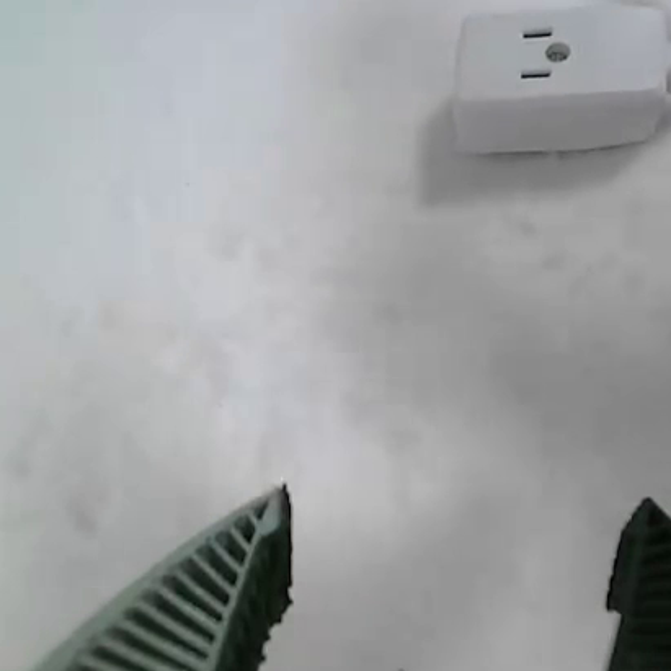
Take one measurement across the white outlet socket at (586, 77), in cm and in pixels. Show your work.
Actual size ≈ 4.8 cm
Edges: (456, 83), (668, 74)
Apparent size = √((668 - 456)² + (83 - 74)²) = 212 px
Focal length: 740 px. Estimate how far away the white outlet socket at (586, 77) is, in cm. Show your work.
Distance from the camera = focal length × actual size / apparent size = 740 × 4.8 / 212 = 16.8 cm
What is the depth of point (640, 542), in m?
0.110
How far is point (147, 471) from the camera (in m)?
0.197
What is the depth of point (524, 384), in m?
0.174
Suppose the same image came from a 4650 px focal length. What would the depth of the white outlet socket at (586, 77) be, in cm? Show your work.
Distance from the camera = focal length × actual size / apparent size = 4650 × 4.8 / 212 = 105.3 cm
